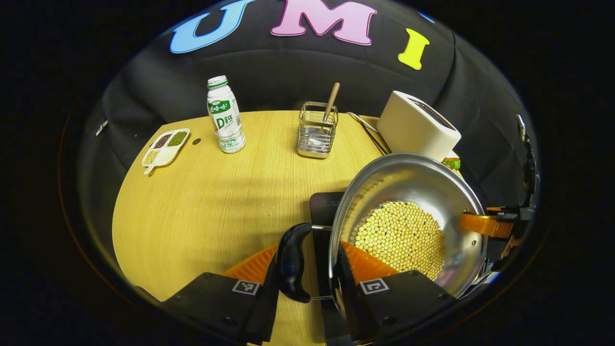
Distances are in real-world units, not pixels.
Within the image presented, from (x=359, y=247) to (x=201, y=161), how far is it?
1.234 feet

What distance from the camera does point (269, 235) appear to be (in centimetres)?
21.8

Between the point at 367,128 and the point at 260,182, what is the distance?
1.225 ft

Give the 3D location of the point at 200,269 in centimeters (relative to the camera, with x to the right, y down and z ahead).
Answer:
(-17.2, 17.1, 15.6)

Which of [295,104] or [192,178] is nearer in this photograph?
[192,178]

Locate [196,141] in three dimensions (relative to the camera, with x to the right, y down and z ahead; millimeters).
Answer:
(-315, -113, 348)

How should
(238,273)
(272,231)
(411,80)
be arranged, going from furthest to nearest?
(411,80), (272,231), (238,273)

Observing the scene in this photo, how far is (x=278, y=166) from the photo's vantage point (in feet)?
1.021

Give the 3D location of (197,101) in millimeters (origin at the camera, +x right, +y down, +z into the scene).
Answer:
(-409, -319, 400)

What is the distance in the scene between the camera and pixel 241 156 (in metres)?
0.325

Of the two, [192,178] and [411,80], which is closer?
[192,178]

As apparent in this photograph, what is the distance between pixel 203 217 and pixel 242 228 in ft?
0.269

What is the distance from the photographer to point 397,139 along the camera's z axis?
1.084 feet

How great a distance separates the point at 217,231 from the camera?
210mm

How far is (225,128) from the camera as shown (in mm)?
266

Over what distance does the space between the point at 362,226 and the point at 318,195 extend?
76 millimetres

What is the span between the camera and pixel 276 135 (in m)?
0.380

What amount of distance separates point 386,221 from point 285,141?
0.300 meters

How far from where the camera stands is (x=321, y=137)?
0.977ft

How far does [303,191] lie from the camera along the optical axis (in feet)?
0.903

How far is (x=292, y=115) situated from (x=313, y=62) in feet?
0.758

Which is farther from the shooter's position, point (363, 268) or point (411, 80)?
point (411, 80)

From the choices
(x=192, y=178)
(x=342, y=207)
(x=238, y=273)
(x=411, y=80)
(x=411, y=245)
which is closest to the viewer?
(x=238, y=273)
